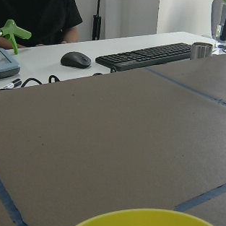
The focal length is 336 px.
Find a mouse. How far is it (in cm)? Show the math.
Location: (76, 59)
Edge pixels: (61, 58), (91, 61)
Apparent size = √((91 - 61)² + (61 - 58)²) = 30 px
True size ≈ 10.0 cm
Distance = focal length · true size / apparent size = 336 · 10.0 / 30 = 112.0 cm
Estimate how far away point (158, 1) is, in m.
2.224
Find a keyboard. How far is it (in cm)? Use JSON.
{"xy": [148, 56], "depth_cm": 116.7}
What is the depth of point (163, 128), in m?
0.491
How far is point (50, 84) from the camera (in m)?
0.644
